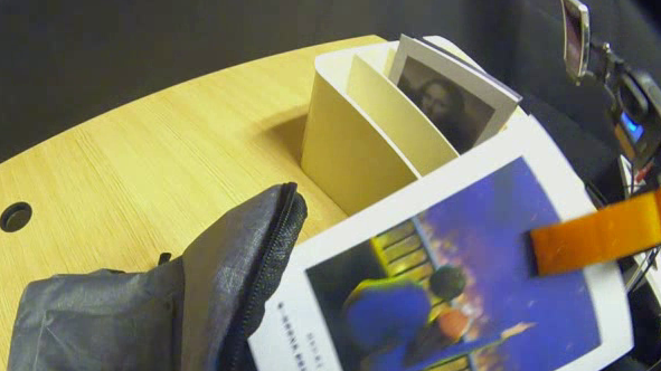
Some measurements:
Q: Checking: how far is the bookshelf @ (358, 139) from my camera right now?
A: 15.9 in
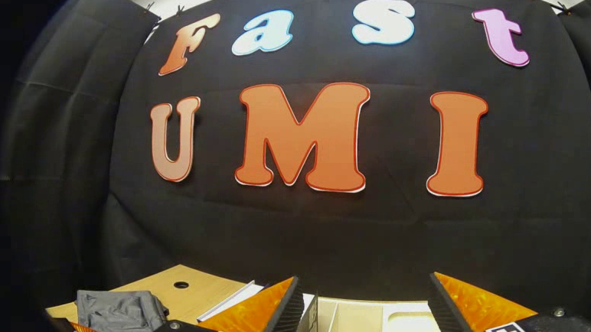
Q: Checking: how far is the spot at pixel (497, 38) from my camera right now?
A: 17.7 in
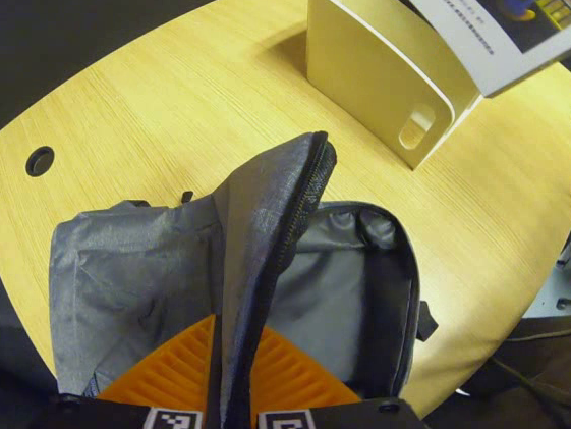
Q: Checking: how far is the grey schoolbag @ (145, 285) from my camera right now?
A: 12.2 in
